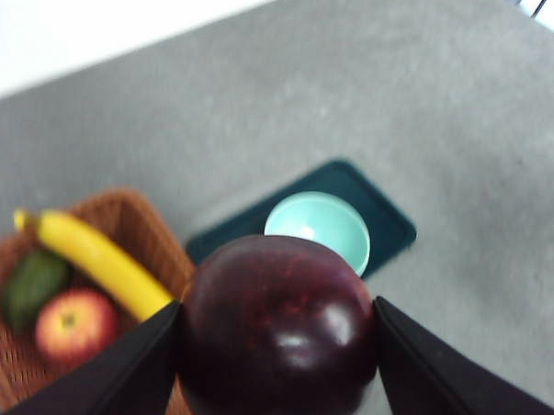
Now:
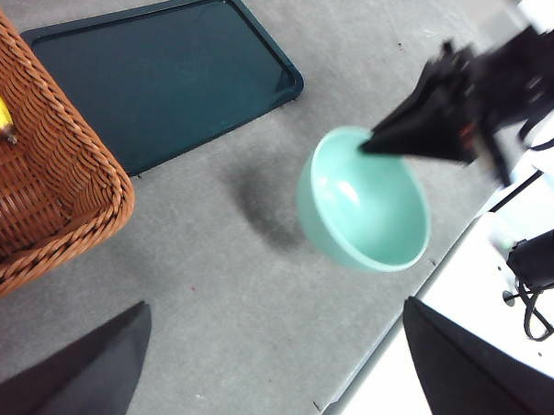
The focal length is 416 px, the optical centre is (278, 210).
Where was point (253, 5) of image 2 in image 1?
[365, 161]
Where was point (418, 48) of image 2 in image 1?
[543, 160]
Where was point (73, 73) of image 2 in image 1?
hidden
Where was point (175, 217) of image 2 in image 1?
hidden
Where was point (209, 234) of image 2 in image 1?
hidden
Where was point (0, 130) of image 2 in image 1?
hidden
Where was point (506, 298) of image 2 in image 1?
out of view
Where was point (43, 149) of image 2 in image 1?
hidden
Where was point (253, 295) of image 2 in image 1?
out of view
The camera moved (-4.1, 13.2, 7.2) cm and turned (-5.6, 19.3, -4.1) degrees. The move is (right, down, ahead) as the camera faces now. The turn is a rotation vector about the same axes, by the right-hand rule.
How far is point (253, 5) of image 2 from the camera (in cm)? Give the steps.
Same point in image 1: (365, 161)
Lens distortion: small
Without the rotation = (365, 161) rotated by (5.6, -19.3, 4.1) degrees = (228, 121)
Shift in y = 121 - 5 = 116 px
Pixels from centre = 121 - 210 = -89 px
Depth = (focal length · move down - pixels from centre · move ahead) / shift = (416 · 13.2 - (-89) · 7.2) / 116 = (5491.2 - (-640.8)) / 116 = 6132 / 116 = 52.9 cm
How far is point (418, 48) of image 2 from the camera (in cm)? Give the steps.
Same point in image 1: (543, 160)
Lens distortion: small
Without the rotation = (543, 160) rotated by (5.6, -19.3, 4.1) degrees = (381, 140)
Shift in y = 140 - 48 = 92 px
Pixels from centre = 140 - 210 = -70 px
Depth = (focal length · move down - pixels from centre · move ahead) / shift = (416 · 13.2 - (-70) · 7.2) / 92 = (5491.2 - (-504)) / 92 = 5995.2 / 92 = 65.2 cm
